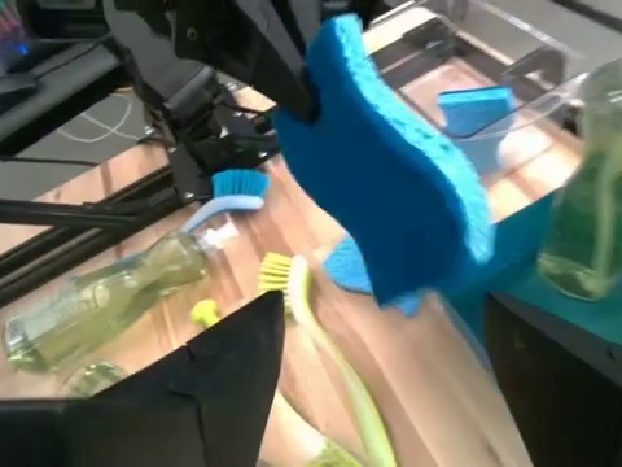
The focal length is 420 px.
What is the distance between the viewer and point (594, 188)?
0.866ft

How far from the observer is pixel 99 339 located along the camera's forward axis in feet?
1.550

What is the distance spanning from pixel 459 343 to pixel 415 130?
10.74 inches

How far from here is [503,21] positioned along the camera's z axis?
0.479 meters

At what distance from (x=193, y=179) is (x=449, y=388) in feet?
1.288

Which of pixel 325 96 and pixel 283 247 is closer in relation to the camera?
pixel 325 96

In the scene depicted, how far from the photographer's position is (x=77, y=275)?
56.2cm

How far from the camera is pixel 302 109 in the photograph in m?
0.177

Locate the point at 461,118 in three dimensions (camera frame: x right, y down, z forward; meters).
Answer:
(0.145, -0.110, 0.393)

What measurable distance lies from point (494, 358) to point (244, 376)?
5.8 cm

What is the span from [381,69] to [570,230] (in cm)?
40.1

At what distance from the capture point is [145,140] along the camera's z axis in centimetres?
69.2

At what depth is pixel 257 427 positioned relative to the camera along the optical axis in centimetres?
8.6

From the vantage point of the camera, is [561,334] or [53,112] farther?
[53,112]

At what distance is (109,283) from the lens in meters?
0.462

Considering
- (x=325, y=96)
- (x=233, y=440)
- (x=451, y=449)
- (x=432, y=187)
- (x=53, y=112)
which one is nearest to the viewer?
(x=233, y=440)

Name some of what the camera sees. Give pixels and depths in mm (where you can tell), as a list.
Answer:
- clear bin [537,78]
- blue sponge [473,104]: 379 mm

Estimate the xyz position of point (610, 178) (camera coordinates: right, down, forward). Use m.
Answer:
(0.191, -0.035, 0.250)
